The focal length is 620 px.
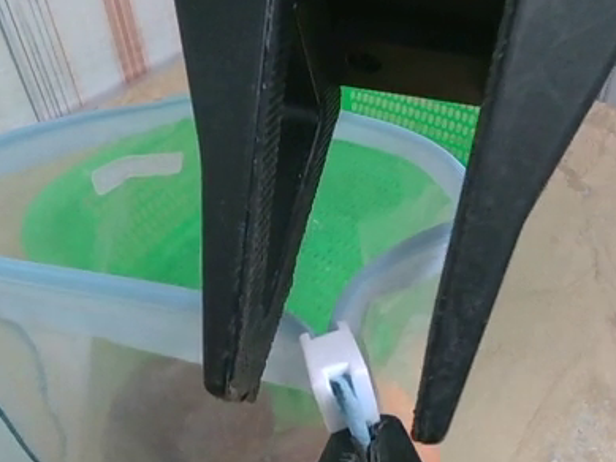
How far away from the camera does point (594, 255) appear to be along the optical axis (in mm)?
502

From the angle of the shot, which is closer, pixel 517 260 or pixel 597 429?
pixel 597 429

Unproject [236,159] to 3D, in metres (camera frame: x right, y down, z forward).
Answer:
(-0.010, -0.010, 0.091)

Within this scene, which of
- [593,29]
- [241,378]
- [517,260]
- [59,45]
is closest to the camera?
[593,29]

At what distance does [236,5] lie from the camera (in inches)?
3.36

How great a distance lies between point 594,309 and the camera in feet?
1.50

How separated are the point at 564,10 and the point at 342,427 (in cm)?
6.2

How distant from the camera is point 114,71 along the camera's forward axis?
0.77 meters

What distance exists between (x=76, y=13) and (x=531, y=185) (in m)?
0.72

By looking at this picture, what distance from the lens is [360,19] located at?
4.76 inches

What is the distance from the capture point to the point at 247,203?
0.304ft

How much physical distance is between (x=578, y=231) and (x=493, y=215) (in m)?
0.49

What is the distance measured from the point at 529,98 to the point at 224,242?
0.158 feet

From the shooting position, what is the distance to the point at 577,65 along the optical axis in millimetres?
76

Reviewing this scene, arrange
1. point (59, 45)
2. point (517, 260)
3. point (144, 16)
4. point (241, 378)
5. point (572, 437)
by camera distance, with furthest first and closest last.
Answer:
1. point (144, 16)
2. point (59, 45)
3. point (517, 260)
4. point (572, 437)
5. point (241, 378)

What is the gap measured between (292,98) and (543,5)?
0.186 feet

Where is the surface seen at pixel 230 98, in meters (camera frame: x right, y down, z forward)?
(-0.011, -0.019, 0.089)

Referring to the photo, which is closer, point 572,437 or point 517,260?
point 572,437

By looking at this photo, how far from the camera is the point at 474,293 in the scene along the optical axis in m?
0.09

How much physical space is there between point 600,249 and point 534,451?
0.21 m

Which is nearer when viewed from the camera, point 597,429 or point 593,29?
point 593,29

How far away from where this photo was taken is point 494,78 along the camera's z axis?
0.08 meters

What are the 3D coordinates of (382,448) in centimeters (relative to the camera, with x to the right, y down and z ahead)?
(1.0, 2.8, 8.0)
